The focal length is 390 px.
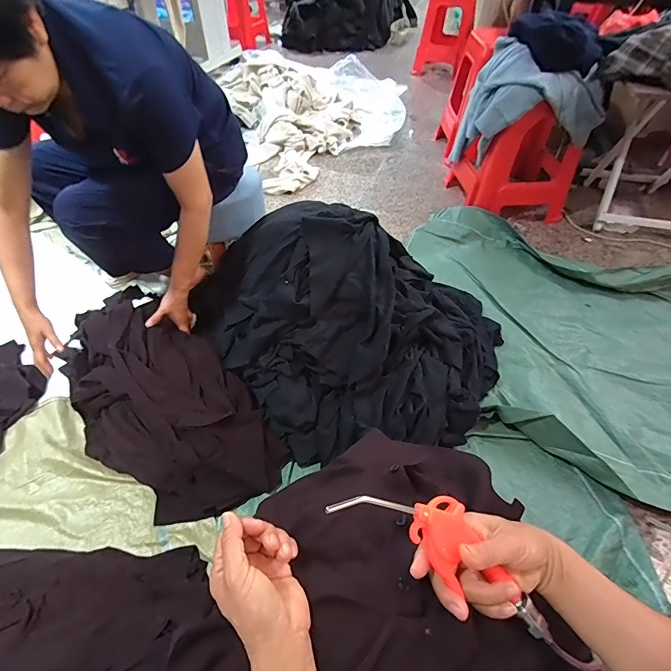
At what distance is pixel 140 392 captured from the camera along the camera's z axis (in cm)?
87.0

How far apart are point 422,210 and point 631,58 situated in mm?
763

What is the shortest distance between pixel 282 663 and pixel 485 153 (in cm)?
155.6

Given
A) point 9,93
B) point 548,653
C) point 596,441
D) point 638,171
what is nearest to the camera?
point 548,653

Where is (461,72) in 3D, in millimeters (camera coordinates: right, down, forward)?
(574, -1192, 1752)

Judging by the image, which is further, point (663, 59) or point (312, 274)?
point (663, 59)

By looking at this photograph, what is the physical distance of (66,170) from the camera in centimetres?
97.6

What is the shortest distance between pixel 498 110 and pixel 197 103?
37.91 inches

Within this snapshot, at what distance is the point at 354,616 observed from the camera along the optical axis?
0.350 metres

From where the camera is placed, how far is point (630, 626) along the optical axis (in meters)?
0.346

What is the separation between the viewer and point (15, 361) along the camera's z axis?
106.8cm

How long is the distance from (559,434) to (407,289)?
1.658 feet

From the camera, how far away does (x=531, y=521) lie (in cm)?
87.4

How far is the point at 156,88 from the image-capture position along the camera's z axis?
28.73 inches

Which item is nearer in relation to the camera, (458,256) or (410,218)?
(458,256)

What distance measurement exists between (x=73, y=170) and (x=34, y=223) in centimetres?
62.5

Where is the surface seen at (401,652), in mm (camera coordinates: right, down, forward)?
(56, 272, 332)

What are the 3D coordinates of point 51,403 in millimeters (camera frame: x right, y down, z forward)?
(-721, 172, 980)

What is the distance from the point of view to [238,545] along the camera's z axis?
35.1cm

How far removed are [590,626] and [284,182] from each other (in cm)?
170.9

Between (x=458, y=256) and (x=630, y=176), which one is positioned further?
(x=630, y=176)

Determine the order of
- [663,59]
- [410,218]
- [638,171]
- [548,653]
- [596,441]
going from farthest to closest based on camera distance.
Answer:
[638,171]
[410,218]
[663,59]
[596,441]
[548,653]

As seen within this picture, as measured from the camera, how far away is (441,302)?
44.34 inches
